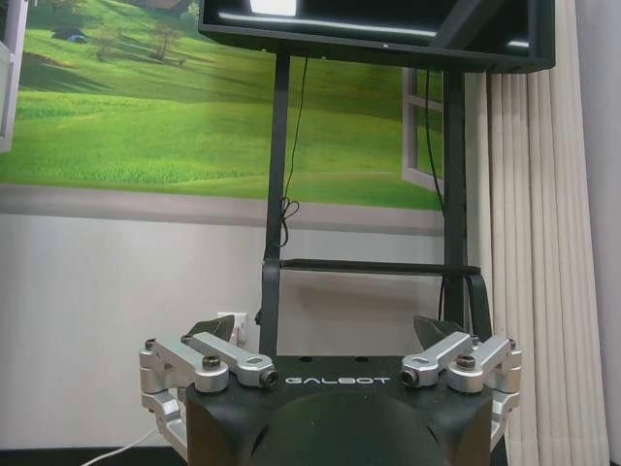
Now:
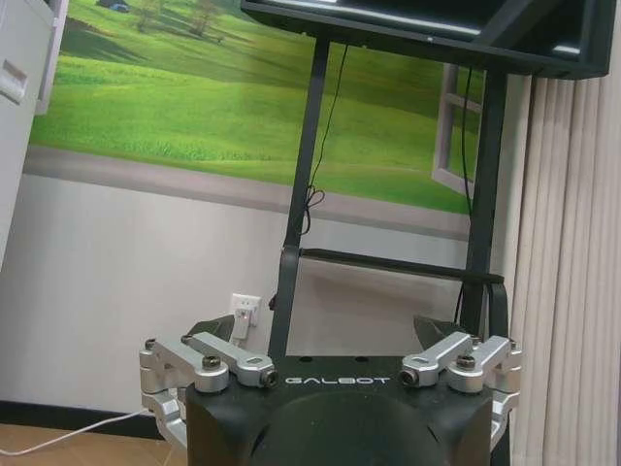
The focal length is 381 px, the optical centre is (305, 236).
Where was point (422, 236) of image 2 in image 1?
[399, 236]
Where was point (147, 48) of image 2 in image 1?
[109, 76]
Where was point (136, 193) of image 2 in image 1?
[110, 222]
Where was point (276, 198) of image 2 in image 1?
[252, 213]
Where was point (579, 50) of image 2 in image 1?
[528, 45]
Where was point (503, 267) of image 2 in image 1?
[479, 258]
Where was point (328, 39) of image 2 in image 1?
[288, 53]
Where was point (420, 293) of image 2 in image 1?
[403, 292]
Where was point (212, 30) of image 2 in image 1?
[173, 54]
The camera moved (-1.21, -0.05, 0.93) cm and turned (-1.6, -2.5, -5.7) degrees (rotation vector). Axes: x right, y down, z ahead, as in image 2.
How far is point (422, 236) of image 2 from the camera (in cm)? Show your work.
In image 1: (399, 236)
Lens distortion: small
Without the rotation = (399, 236) rotated by (1.6, 2.5, 5.7) degrees = (417, 236)
Shift in x = 417 − 422 = -5 px, too small to triangulate
Depth ≈ 117.6 cm
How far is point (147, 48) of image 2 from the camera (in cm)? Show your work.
In image 1: (109, 76)
Lens distortion: small
Without the rotation = (109, 76) rotated by (1.6, 2.5, 5.7) degrees = (144, 49)
Shift in x = 144 − 147 = -3 px, too small to triangulate
Depth ≈ 112.5 cm
